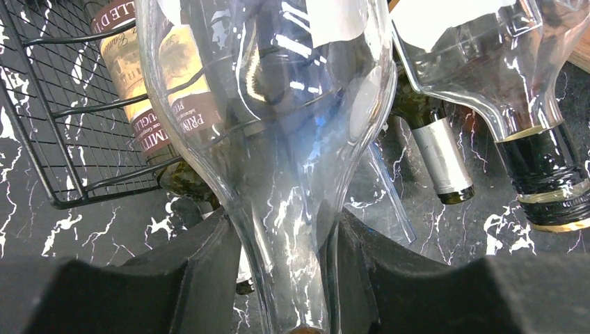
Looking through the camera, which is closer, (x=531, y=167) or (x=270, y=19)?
(x=270, y=19)

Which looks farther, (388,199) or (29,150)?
(388,199)

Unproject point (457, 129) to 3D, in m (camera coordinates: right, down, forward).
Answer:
(0.170, -0.041, 0.303)

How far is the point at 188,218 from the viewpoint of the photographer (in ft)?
0.920

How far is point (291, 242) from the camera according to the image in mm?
119

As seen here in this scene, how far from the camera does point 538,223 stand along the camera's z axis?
148 mm

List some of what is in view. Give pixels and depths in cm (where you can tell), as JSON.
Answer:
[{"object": "wine rack", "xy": [62, 139]}, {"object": "clear glass wine bottle", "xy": [278, 104]}, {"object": "dark labelled bottle", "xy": [129, 70], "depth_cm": 19.7}]

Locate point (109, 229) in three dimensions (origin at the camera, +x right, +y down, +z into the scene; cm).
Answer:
(-16.6, 5.5, 27.5)

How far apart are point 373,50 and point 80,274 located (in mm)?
109

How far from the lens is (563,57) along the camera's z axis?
134 mm

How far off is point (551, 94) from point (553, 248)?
259 millimetres

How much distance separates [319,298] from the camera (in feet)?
0.395

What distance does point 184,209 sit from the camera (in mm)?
280

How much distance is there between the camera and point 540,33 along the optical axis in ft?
0.410

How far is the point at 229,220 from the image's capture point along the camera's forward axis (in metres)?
0.116

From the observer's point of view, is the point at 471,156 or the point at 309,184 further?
the point at 471,156

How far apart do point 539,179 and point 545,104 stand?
0.035 meters

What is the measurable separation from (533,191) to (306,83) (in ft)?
0.411
